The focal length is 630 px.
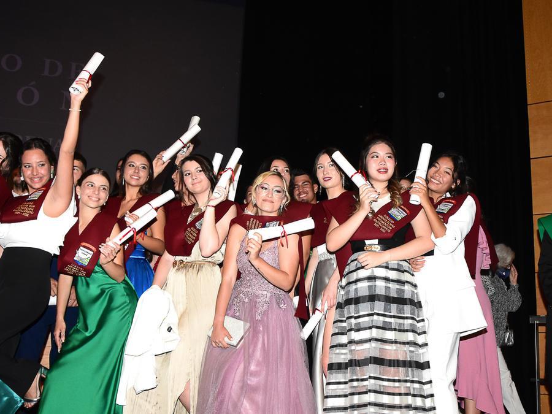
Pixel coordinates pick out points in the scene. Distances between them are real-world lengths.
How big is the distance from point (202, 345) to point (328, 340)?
66 cm

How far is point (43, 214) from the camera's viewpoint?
3.14 metres

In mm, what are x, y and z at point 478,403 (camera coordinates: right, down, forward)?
(1159, 1126, 3590)

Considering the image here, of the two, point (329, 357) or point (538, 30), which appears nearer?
point (329, 357)

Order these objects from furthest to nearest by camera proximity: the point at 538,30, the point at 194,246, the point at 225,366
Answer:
the point at 538,30 → the point at 194,246 → the point at 225,366

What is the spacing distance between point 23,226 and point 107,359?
0.78m

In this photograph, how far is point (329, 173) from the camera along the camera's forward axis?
3.66 metres

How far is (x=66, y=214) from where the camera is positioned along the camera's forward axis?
3.19 m

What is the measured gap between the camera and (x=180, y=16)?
19.4 ft

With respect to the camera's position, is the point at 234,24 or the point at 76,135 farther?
the point at 234,24

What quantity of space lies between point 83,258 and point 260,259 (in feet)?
2.84

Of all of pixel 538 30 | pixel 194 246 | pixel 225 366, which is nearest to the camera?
pixel 225 366

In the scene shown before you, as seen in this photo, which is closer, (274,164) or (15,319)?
(15,319)

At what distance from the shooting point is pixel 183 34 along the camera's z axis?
5.90m

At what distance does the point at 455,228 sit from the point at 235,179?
1.57 metres

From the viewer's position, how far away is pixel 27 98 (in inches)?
208

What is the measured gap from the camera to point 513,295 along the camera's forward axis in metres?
4.56

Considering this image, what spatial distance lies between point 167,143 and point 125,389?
2902 mm

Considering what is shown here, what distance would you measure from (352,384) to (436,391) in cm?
44

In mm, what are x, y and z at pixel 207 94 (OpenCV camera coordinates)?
(-649, -1056, 5901)

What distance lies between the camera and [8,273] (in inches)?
118

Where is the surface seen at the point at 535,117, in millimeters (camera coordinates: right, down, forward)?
(2195, -757, 5305)

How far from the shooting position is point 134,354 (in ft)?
10.1
